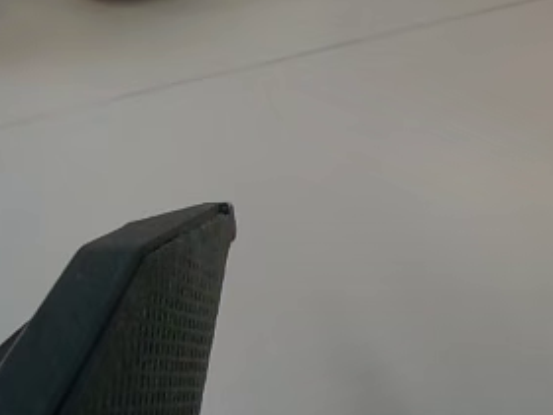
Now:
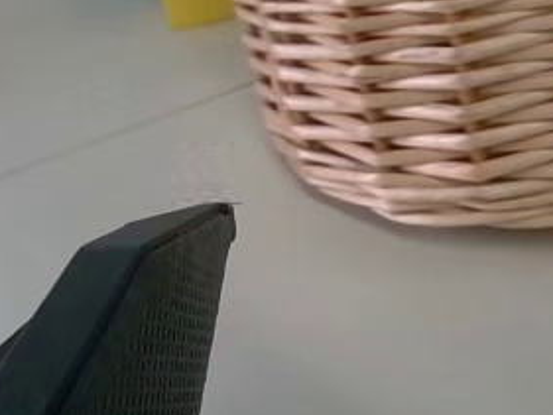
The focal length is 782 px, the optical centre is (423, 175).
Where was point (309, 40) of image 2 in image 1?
out of view
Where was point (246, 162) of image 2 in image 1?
out of view
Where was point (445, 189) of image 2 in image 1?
out of view
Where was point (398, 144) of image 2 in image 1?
out of view
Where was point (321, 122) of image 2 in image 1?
out of view
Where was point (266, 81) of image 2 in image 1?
out of view
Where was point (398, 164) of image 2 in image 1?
out of view
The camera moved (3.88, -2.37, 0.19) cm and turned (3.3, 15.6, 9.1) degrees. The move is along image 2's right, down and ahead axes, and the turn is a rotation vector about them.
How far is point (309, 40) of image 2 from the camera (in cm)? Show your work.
In image 1: out of view, so can't triangulate
Depth by eye: about 24.2 cm
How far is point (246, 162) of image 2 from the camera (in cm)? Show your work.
In image 1: out of view, so can't triangulate
Depth by eye: about 30.2 cm
